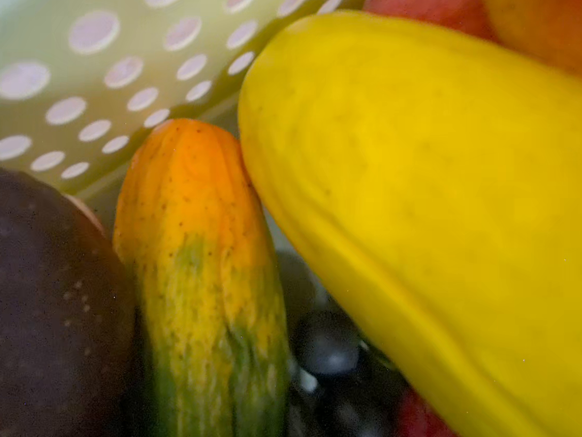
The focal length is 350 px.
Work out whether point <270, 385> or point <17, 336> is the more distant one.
Point <270, 385> is deeper.
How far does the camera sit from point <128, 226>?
The camera is 8.0 cm from point <128, 226>.
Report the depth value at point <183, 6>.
Approximately 6.1 cm.
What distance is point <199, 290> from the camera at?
About 7.4 cm from the camera.
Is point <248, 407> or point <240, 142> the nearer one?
Point <248, 407> is closer.
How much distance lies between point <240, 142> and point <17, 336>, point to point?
My estimate is 6.7 cm.
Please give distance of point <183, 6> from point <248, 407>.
About 7.5 cm apart.
